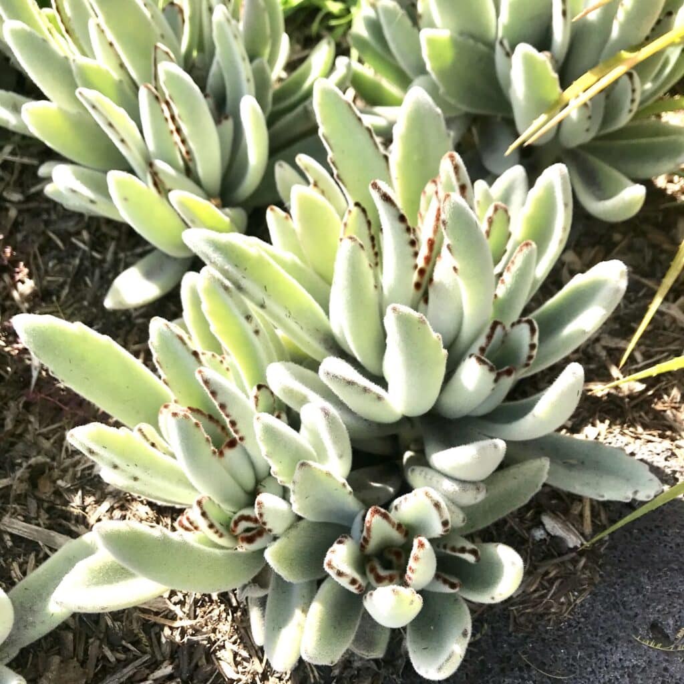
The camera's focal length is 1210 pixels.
How far off is the succulent plant at (x=258, y=503) from whoever took this picture? (in cm)
=> 40.7
I want to know how far the silvery green leaf at (x=184, y=556) is from the camera. (in cm)
=> 40.6
depth of the rosette of leaves at (x=430, y=304)
(in cm)
=> 42.7
Nearer to camera: the spot at pixel (x=105, y=509), or the spot at pixel (x=415, y=519)?
=> spot at pixel (x=415, y=519)
From the camera, how far is the spot at pixel (x=264, y=396)? (in cm)
=> 43.6
